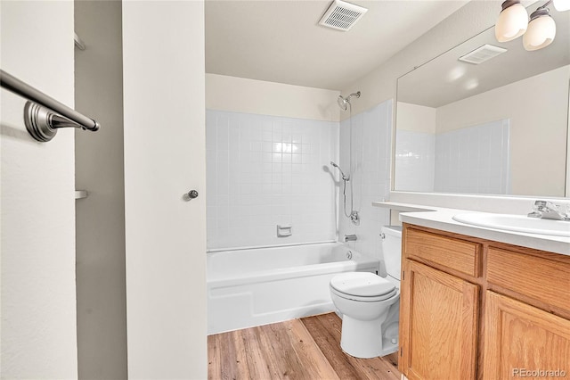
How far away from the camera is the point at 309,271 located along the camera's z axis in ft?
6.63

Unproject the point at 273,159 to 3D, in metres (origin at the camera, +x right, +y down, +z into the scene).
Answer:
(-0.12, -0.34, 2.72)

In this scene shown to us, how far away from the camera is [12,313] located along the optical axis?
323 millimetres

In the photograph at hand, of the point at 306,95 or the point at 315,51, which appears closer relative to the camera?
the point at 315,51

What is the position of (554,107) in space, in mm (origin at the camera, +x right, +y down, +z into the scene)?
(1271, -389, 1147)

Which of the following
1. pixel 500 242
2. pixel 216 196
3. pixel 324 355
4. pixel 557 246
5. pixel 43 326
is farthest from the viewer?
pixel 216 196

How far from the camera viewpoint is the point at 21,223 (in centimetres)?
35

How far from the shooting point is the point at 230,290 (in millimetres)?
1842

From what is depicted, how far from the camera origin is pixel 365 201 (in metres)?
2.46

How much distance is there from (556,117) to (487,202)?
1.59 feet

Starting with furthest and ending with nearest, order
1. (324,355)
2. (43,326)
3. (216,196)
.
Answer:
(216,196) → (324,355) → (43,326)

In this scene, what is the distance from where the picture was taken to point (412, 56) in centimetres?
192

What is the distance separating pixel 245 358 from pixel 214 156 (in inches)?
69.8

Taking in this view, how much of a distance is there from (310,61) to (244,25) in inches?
28.2

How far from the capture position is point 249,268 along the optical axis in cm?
256

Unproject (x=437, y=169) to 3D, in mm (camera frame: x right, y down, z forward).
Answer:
(1084, -148, 1726)

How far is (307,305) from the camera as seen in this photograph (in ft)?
6.66

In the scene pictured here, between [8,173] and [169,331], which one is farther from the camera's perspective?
[169,331]

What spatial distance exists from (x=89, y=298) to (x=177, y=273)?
15.9 inches

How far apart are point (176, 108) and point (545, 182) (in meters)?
1.74

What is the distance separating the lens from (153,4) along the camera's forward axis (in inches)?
38.5

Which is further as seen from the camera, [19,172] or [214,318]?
[214,318]

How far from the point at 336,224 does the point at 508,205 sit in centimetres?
179
